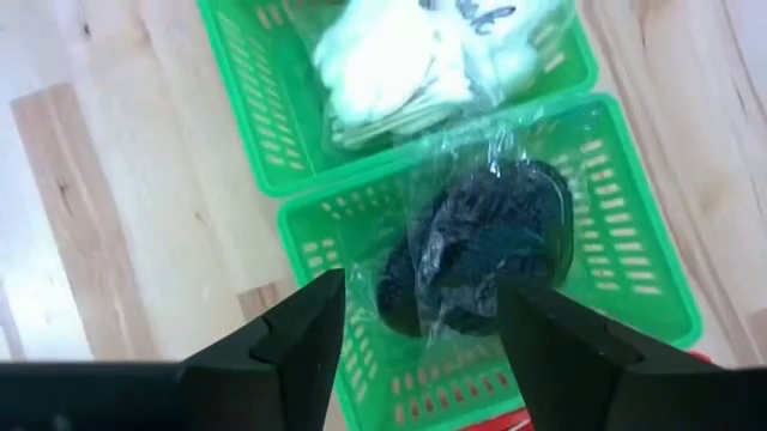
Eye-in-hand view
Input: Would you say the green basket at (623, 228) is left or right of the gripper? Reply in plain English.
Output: In the photo, the green basket at (623, 228) is found to the right of the gripper.
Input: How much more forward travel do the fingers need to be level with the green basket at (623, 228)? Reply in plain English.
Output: Moving straight along its axis, the tool tip reaches the level of the green basket at (623, 228) after 6.8 cm.
